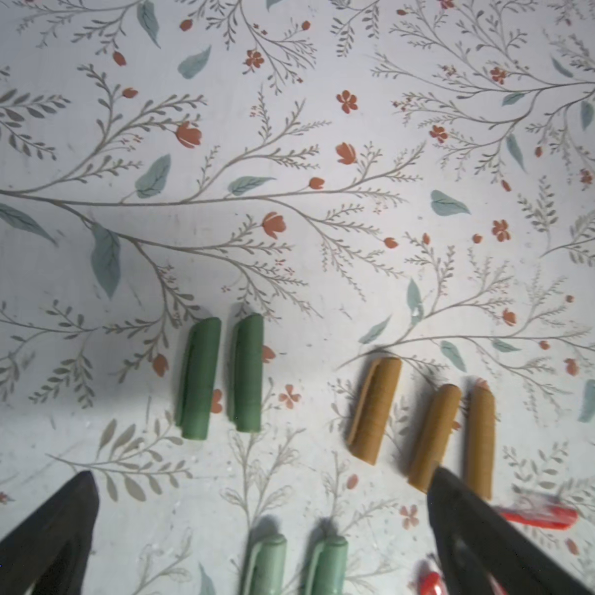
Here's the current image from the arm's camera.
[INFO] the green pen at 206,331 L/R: Left.
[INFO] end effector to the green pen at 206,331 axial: 86 mm.
